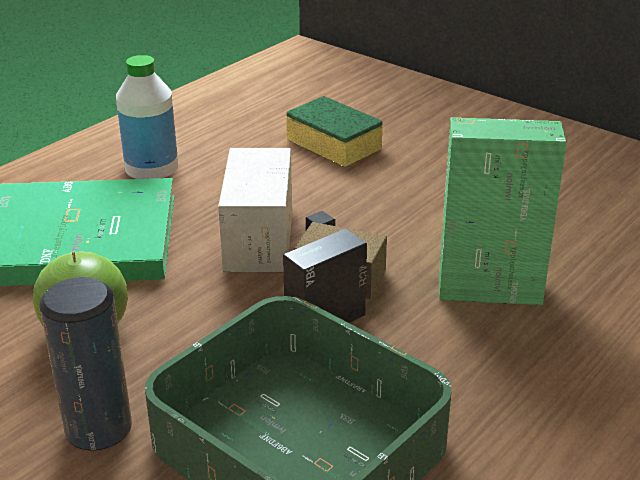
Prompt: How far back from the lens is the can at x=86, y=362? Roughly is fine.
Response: 0.72 meters from the camera.

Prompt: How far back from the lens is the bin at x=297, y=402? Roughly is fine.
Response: 0.81 meters from the camera.

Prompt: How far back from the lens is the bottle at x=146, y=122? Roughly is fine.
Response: 1.09 meters from the camera.

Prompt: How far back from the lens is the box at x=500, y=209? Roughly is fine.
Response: 0.88 meters from the camera.

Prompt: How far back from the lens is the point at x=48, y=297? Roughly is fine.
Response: 0.72 meters from the camera.

